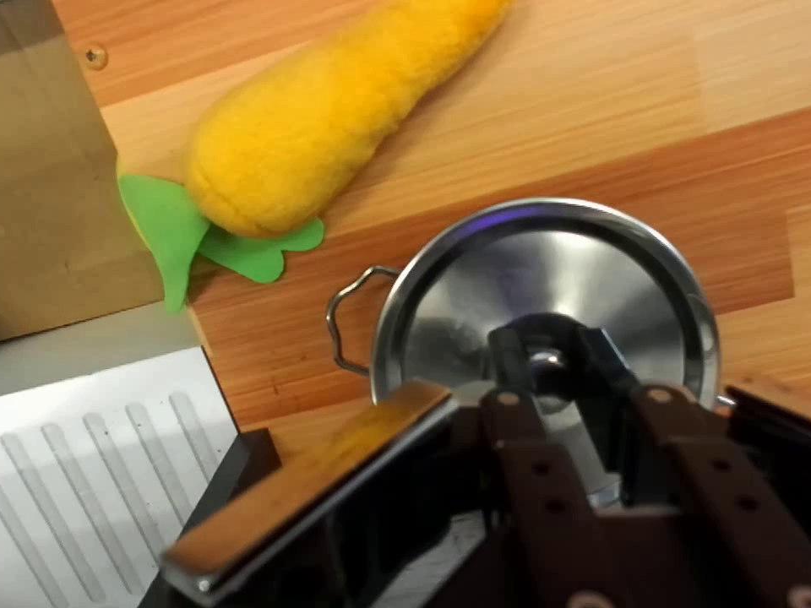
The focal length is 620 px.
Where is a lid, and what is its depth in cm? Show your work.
Pixel: (561, 256)
Edge pixels: (387, 298), (706, 303)
Size in the image = √((706 − 387)² + (303 − 298)²) = 319 px
Physical size ≈ 9.1 cm
Distance = focal length × physical size / size in the image = 620 × 9.1 / 319 = 17.7 cm
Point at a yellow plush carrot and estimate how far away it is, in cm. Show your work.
Pixel: (291, 133)
Edge pixels: (300, 49), (385, 135)
Size in the image = √((385 − 300)² + (135 − 49)²) = 121 px
Physical size ≈ 3.2 cm
Distance = focal length × physical size / size in the image = 620 × 3.2 / 121 = 16.4 cm
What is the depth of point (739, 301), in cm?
21.1
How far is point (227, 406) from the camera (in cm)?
23.4
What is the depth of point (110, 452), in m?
0.241
